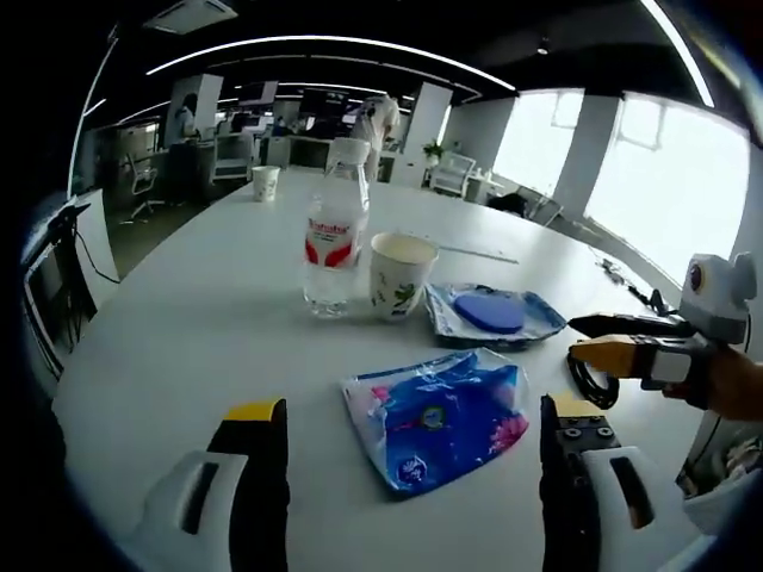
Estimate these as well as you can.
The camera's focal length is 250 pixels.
[request] I need the width of the paper cup at [398, 277].
[reply] 54 mm
[request] I want to know how far the blue disc at [494, 312] is from the blue printed plastic packet at [433, 420].
[reply] 194 mm
[request] How long is the paper cup at [398, 277] in reality?
[reply] 92 mm
